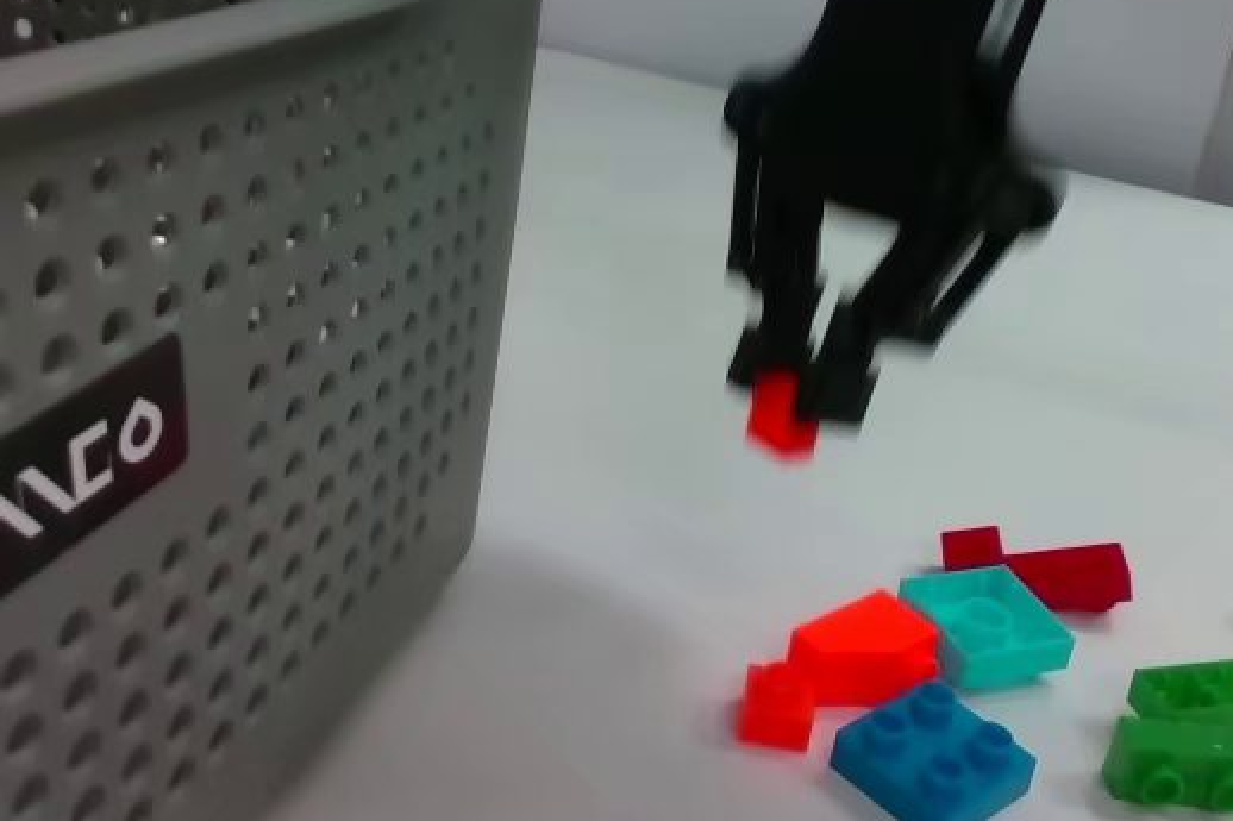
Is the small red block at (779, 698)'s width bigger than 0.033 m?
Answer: No
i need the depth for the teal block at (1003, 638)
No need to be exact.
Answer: I'd say 35 cm.
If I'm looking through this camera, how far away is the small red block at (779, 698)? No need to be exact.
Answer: Maybe 32 cm.
